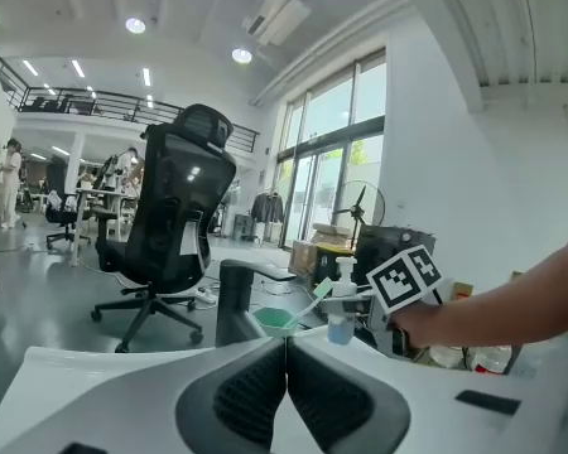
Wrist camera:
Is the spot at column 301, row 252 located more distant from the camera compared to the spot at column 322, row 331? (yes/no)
yes
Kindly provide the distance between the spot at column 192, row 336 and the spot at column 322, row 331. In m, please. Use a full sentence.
The real-world distance between the spot at column 192, row 336 and the spot at column 322, row 331 is approximately 0.9m.
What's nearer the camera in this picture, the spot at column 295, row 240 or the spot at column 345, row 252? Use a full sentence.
Of the spot at column 295, row 240 and the spot at column 345, row 252, the lower depth value goes to the spot at column 345, row 252.
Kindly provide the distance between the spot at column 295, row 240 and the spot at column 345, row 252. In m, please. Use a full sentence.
From the spot at column 295, row 240 to the spot at column 345, row 252 it is 1.1m.
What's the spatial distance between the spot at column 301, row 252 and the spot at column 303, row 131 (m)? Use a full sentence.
The spot at column 301, row 252 and the spot at column 303, row 131 sit about 3.8m from each other.
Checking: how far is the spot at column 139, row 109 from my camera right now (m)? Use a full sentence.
The image puts the spot at column 139, row 109 at a depth of 4.3m.
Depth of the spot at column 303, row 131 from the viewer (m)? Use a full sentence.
The spot at column 303, row 131 has a depth from the camera of 5.1m.
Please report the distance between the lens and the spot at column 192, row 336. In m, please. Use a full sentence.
From the viewpoint of this photo, the spot at column 192, row 336 is 0.9m away.
